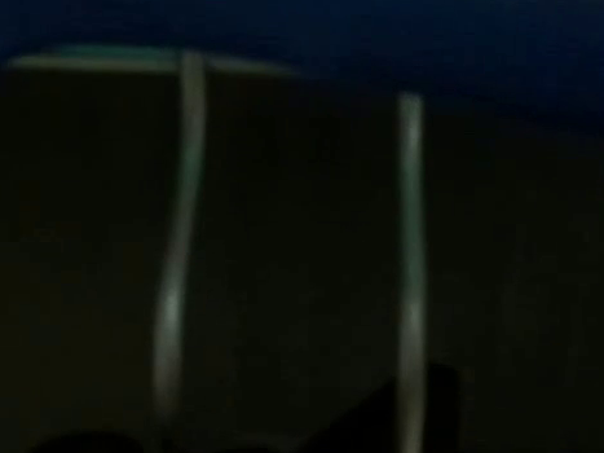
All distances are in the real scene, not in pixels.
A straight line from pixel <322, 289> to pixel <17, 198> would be 0.058 meters long.
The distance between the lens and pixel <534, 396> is 0.196 meters.
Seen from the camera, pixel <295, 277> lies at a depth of 0.185 meters.
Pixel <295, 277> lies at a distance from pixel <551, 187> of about 0.052 meters.
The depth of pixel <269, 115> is 0.169 meters.
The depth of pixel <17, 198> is 0.179 meters.
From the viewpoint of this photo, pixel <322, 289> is 0.186 meters away.
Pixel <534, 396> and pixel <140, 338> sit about 0.083 meters from each other.
